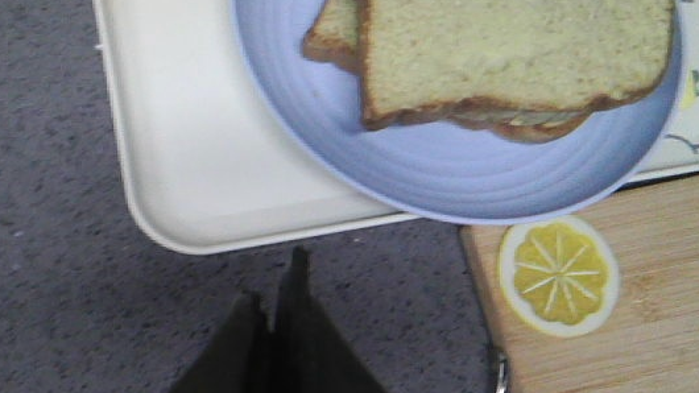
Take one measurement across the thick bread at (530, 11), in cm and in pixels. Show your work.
True size ≈ 13.9 cm
Opposite edges: (358, 18), (672, 6)
Size in pixels = sqrt((672 - 358)^2 + (18 - 6)^2) = 314 px
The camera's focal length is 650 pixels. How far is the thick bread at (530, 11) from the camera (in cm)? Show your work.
Distance = focal length * true size / size in pixels = 650 * 13.9 / 314 = 28.8 cm
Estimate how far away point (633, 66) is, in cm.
28.3
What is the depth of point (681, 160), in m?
0.333
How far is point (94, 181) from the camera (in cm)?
31.3
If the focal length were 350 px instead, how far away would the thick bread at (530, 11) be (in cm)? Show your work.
Distance = focal length * true size / size in pixels = 350 * 13.9 / 314 = 15.5 cm
